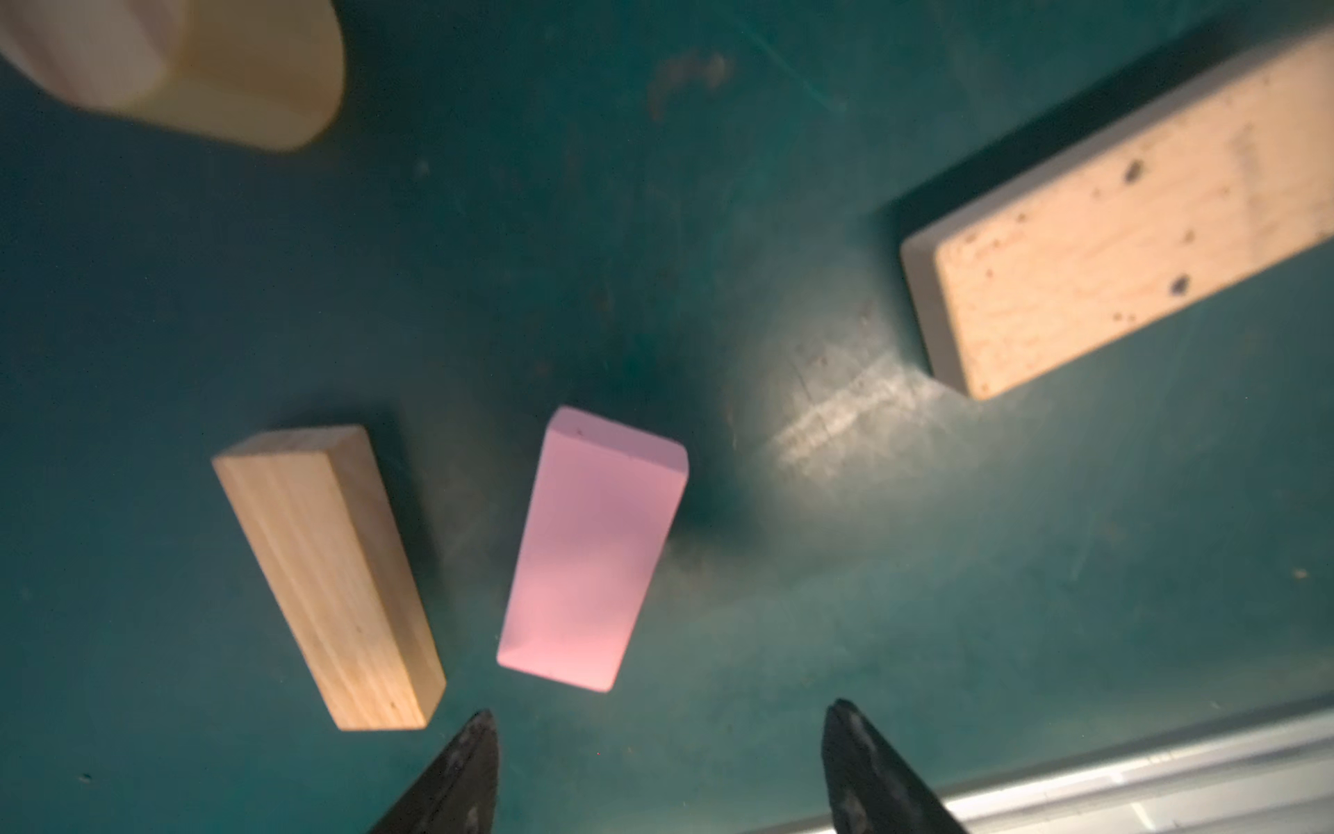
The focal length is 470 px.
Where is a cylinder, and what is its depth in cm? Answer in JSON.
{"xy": [182, 64], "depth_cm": 5.7}
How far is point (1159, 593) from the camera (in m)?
0.121
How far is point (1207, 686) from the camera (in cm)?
13.4
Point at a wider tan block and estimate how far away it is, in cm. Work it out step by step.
Position in the image: (1127, 217)
Endpoints: (1101, 129), (1185, 307)
Size in the image = √((1185 - 1101)² + (307 - 129)²) = 197 px
True size ≈ 3.2 cm
Depth = focal length · true size / size in the image = 470 · 3.2 / 197 = 7.6 cm
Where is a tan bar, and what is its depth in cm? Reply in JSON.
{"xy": [328, 578], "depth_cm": 10.5}
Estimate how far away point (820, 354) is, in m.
0.099
